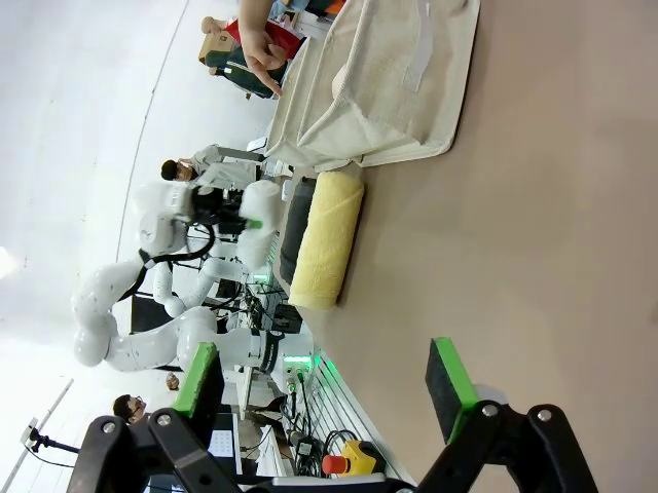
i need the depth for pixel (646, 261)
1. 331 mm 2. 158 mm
2. 158 mm
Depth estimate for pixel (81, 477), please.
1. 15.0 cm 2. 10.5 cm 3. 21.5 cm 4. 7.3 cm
4. 7.3 cm
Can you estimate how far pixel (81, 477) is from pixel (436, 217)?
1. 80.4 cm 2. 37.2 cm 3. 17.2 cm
2. 37.2 cm
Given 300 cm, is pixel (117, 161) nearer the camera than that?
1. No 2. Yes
1. No
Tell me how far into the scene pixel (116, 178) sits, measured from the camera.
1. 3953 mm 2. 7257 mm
1. 3953 mm
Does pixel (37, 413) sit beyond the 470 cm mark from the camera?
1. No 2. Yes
1. No
